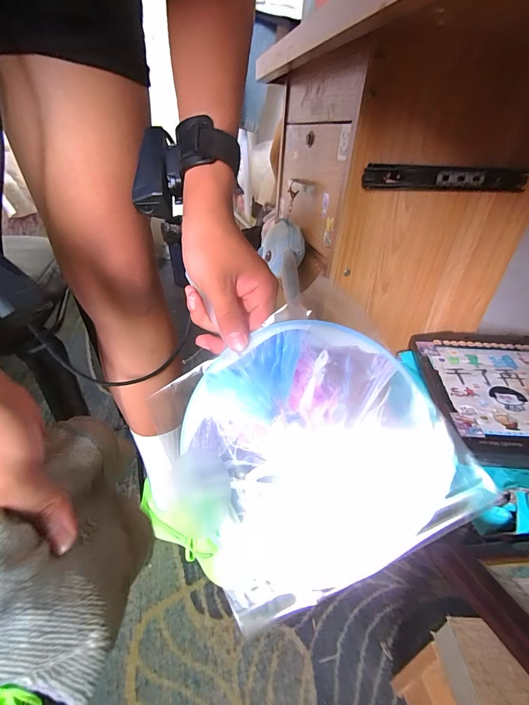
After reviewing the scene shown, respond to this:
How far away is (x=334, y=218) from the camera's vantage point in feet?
1.514

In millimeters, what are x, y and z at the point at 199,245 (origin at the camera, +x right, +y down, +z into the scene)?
(-47, -77, 234)

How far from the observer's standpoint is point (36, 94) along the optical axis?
0.269 m

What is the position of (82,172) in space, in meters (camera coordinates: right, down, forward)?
(-0.167, -0.165, 0.298)

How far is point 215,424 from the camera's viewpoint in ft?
0.813

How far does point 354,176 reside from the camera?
41.3 centimetres

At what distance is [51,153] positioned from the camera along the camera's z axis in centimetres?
28.9

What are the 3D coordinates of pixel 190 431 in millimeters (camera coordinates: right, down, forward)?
(-57, 61, 252)

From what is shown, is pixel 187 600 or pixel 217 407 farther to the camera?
pixel 187 600

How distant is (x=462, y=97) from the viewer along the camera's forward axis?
39.7 centimetres

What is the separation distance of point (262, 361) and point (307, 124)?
480mm

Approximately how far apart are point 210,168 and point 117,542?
27.4cm

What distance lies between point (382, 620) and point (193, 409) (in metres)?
0.503

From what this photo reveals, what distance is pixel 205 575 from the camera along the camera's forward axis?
0.544m

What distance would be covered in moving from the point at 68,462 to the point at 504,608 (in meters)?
0.375

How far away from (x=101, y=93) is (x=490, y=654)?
1.925ft

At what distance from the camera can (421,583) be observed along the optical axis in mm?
533

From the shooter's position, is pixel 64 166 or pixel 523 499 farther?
pixel 523 499

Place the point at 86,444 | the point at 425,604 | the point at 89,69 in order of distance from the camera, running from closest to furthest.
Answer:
the point at 86,444 → the point at 89,69 → the point at 425,604

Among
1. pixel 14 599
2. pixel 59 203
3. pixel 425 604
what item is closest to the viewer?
pixel 14 599

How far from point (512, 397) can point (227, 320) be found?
0.430 metres

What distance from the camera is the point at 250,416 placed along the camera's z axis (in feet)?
0.790

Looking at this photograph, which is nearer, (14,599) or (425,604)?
(14,599)
